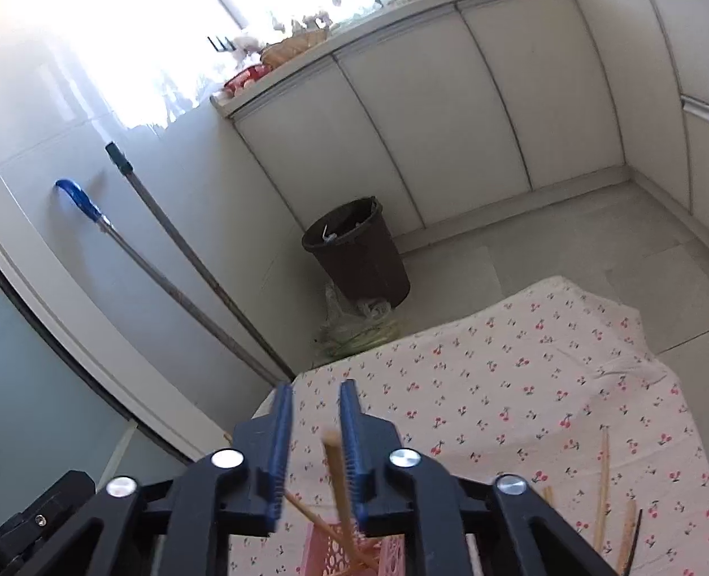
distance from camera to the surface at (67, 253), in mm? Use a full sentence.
The estimated depth of the surface at (67, 253) from the camera is 425 mm.
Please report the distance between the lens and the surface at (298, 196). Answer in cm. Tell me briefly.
The surface at (298, 196) sits 114.9 cm from the camera.
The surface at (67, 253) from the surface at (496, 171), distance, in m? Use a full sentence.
A straight line from the surface at (67, 253) to the surface at (496, 171) would be 1.134 m long.
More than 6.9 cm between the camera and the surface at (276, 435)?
Yes
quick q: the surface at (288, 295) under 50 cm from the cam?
No
